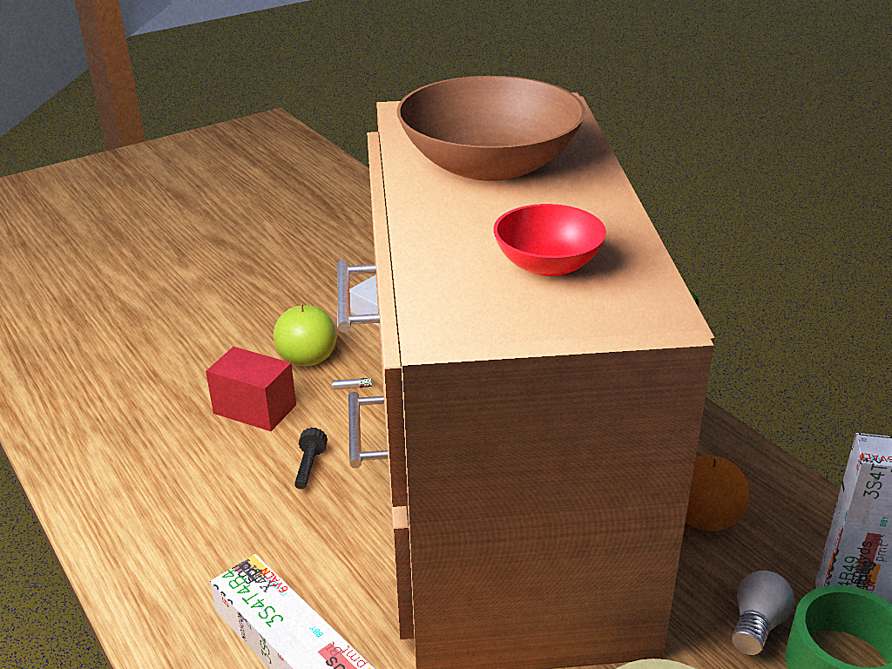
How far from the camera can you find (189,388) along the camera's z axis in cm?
118.0

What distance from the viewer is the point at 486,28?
516.6cm

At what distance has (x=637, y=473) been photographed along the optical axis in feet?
2.43

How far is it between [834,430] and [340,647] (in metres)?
2.01

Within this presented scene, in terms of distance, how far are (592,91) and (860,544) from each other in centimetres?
380.0

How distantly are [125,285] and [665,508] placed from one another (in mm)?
871

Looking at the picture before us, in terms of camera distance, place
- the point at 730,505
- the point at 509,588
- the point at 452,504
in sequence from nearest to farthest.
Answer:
the point at 452,504
the point at 509,588
the point at 730,505

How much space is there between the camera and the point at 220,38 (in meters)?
5.09

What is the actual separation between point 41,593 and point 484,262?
172.4cm

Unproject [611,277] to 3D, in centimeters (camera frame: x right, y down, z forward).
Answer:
(12.1, -4.2, 75.5)

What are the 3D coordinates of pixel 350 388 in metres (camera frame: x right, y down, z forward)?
(-0.109, 0.061, 1.174)

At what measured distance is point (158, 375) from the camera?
1.20 m

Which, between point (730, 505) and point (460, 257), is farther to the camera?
point (730, 505)

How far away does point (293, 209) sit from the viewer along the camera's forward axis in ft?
5.08

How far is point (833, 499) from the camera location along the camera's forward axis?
1017 mm

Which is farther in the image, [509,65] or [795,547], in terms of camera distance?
[509,65]

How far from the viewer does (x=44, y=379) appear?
1.20m
